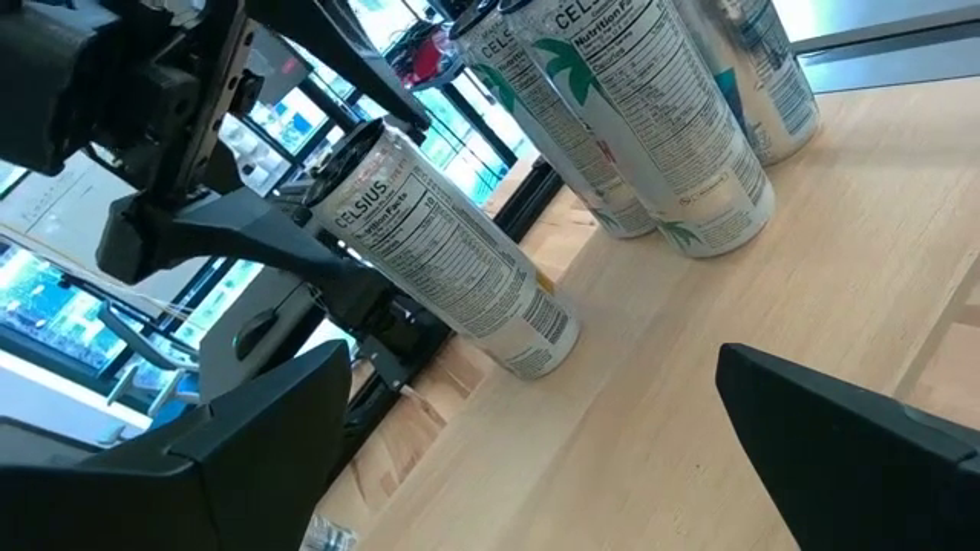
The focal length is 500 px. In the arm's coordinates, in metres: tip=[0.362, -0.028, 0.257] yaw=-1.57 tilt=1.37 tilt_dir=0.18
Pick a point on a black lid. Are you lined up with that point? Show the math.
Black lid: at (356, 146)
Where the gripper would land if it went straight down: below the image
Gap right in the image ~ -0.061 m
Gap up in the image ~ 0.137 m
Image right, in the arm's axes = (cos(yaw), sin(yaw)) = (cos(-1.57), sin(-1.57)) = (0.001, -1.000)
Image up, in the arm's axes = (-sin(yaw), cos(yaw)) = (1.000, 0.001)
Move = gap right * image right + gap up * image up = -0.061 * (0.001, -1.000) + 0.137 * (1.000, 0.001) = (0.137, 0.061) m
Target = tip + move = (0.362, -0.028) + (0.137, 0.061) = (0.499, 0.033) m
Length of the move = sqrt(0.137**2 + 0.061**2) = 0.150 m
Lined up (within 0.02 m)? 0.150 >= 0.02, so no
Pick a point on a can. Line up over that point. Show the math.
Can: at (383, 199)
Where the gripper would land if it went straight down: below the image
Gap right in the image ~ -0.059 m
Gap up in the image ~ 0.112 m
Image right, in the arm's axes = (cos(yaw), sin(yaw)) = (cos(-1.57), sin(-1.57)) = (0.001, -1.000)
Image up, in the arm's axes = (-sin(yaw), cos(yaw)) = (1.000, 0.001)
Move = gap right * image right + gap up * image up = -0.059 * (0.001, -1.000) + 0.112 * (1.000, 0.001) = (0.112, 0.059) m
Target = tip + move = (0.362, -0.028) + (0.112, 0.059) = (0.474, 0.031) m
Length of the move = sqrt(0.112**2 + 0.059**2) = 0.127 m
Already lined up (within 0.02 m)? 0.127 >= 0.02, so no
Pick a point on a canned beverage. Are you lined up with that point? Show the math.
Canned beverage: at (495, 55)
Where the gripper would land if it went straight down: below the image
Gap right in the image ~ 0.006 m
Gap up in the image ~ 0.175 m
Image right, in the arm's axes = (cos(yaw), sin(yaw)) = (cos(-1.57), sin(-1.57)) = (0.001, -1.000)
Image up, in the arm's axes = (-sin(yaw), cos(yaw)) = (1.000, 0.001)
Move = gap right * image right + gap up * image up = 0.006 * (0.001, -1.000) + 0.175 * (1.000, 0.001) = (0.175, -0.006) m
Target = tip + move = (0.362, -0.028) + (0.175, -0.006) = (0.537, -0.034) m
Length of the move = sqrt(0.175**2 + (-0.006)**2) = 0.175 m
Lined up (within 0.02 m)? 0.175 >= 0.02, so no
